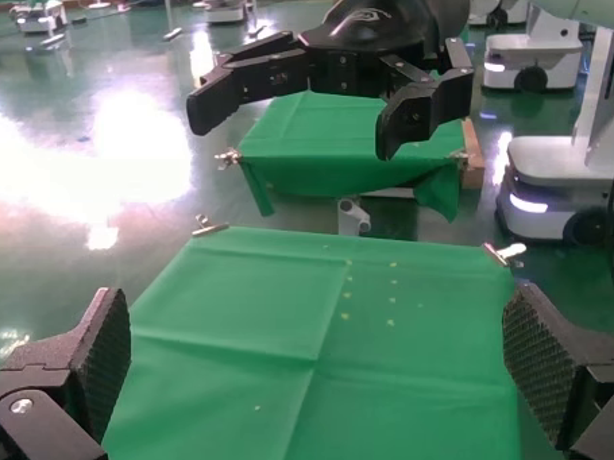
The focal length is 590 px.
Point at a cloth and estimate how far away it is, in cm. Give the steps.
Position in the image: (311, 142)
Edge pixels: (240, 152), (451, 158)
Apparent span = sqrt((451 - 240)^2 + (158 - 152)^2) = 211 px
Physical span ≈ 49.2 cm
Distance from the camera = focal length * physical span / apparent span = 590 * 49.2 / 211 = 137.6 cm
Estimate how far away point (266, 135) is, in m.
1.497
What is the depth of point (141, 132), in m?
3.206
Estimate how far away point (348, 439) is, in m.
0.681
